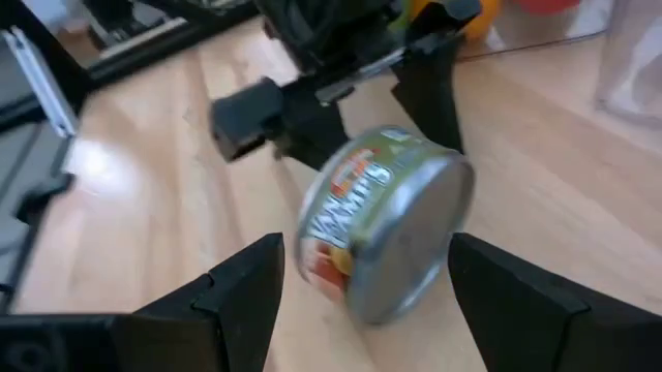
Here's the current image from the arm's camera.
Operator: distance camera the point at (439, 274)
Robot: I'd estimate 17.3cm.
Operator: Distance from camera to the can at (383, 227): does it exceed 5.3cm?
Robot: Yes
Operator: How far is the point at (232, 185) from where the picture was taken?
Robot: About 27.0cm.
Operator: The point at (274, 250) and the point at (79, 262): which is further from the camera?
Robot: That's the point at (79, 262).
